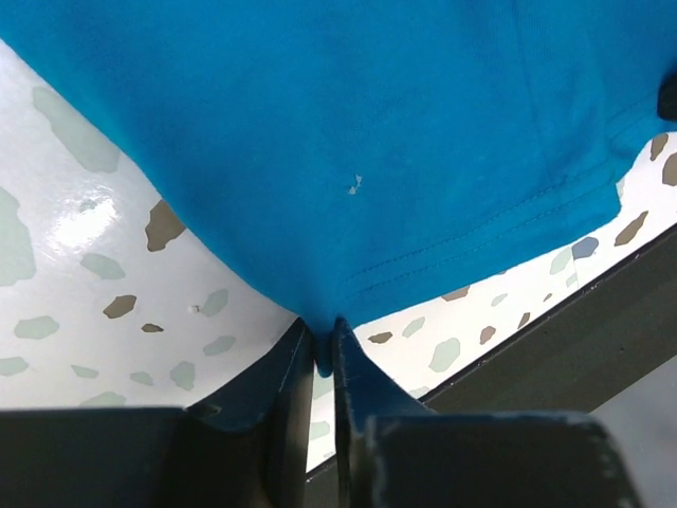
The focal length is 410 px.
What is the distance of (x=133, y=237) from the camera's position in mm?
113

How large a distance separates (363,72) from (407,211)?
0.145 ft

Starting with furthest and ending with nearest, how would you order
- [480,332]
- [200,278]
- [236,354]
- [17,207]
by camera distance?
[480,332] → [236,354] → [200,278] → [17,207]

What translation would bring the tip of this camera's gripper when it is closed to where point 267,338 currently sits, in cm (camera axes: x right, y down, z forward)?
(-2.0, 0.5, 0.0)

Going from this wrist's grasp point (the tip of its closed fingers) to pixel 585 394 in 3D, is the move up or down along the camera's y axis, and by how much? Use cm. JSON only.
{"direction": "down", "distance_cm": 5.8}

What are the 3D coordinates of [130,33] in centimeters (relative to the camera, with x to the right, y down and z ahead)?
(-4.6, -4.8, 8.8)

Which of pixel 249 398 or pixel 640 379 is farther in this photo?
pixel 640 379

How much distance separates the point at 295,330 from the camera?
126mm

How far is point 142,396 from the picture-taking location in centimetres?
14.3

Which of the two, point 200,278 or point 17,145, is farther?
point 200,278

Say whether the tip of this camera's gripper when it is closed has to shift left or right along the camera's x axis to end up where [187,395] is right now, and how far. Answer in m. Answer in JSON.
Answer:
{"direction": "left", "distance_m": 0.050}

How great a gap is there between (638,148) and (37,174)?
191 mm

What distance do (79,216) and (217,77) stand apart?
2.00 inches

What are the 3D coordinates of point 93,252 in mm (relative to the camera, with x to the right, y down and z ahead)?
(-69, -1, 112)

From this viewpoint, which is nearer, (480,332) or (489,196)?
(489,196)

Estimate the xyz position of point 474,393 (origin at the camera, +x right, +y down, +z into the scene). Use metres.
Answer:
(0.065, 0.069, 0.208)

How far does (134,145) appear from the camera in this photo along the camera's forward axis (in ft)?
0.326

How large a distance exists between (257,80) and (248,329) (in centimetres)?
8.2

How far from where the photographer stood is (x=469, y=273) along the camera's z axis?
0.153 m

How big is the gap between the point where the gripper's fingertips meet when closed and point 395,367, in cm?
5.1

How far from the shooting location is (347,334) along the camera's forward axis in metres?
0.121

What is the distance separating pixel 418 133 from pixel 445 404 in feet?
0.466

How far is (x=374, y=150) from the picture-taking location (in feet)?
0.389

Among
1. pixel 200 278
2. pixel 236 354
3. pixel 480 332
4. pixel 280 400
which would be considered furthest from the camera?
pixel 480 332

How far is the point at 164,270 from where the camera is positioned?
0.399 ft

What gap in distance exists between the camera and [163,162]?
0.104 m

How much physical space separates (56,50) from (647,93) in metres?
0.173
